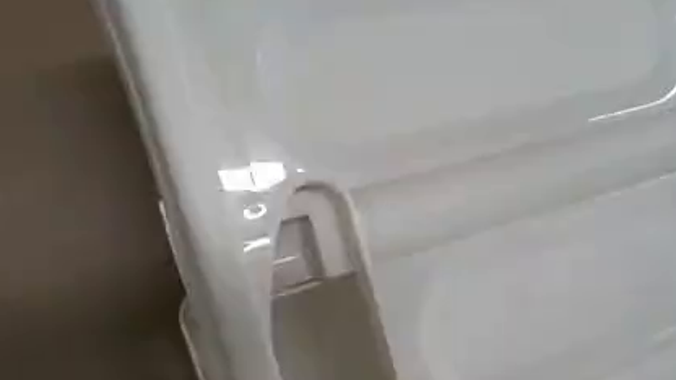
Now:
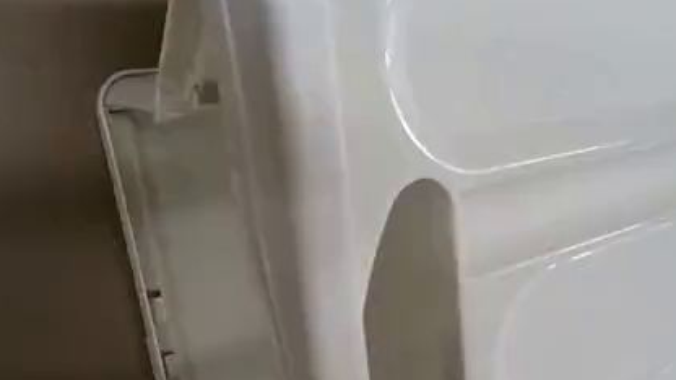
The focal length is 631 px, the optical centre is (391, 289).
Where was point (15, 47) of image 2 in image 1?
[98, 278]
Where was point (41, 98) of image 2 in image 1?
[126, 321]
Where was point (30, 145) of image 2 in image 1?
[118, 369]
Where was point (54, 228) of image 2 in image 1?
out of view
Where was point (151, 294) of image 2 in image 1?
out of view
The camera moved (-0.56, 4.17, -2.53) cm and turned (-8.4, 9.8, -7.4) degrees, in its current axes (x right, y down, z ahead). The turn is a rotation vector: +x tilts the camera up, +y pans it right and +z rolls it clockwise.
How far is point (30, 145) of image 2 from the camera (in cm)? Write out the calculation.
In image 1: (118, 369)
Lens distortion: small
Corrected for the turn = (118, 369) rotated by (8.4, -9.8, 7.4) degrees = (-23, 233)
Disparity in y = 233 − 145 = 88 px
Pixels from centre = 233 − 289 = -56 px
Depth = (focal length × move down − pixels from centre × move ahead) ÷ disparity = (631 × 4.17 − (-56) × (-2.53)) ÷ 88 = (2631.27 − 141.68) ÷ 88 = 2489.59 ÷ 88 = 28.3 cm
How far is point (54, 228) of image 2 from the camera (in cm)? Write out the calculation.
In image 1: out of view, so can't triangulate
Depth ≈ 28.7 cm
